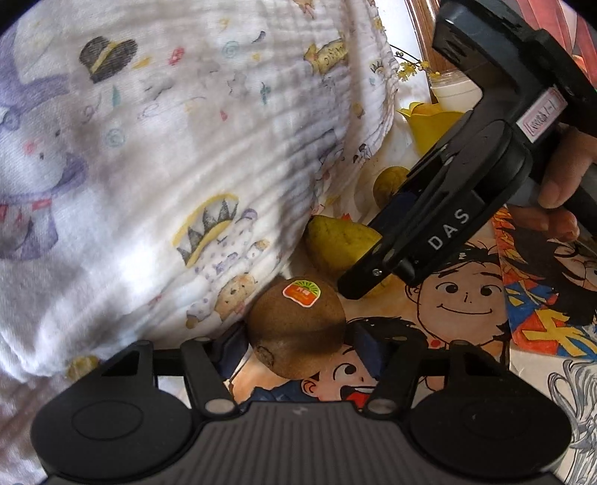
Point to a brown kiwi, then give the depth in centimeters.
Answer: [296, 328], 14 centimeters
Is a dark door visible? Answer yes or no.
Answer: No
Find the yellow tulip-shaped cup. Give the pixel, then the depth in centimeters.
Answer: [429, 127], 33 centimeters
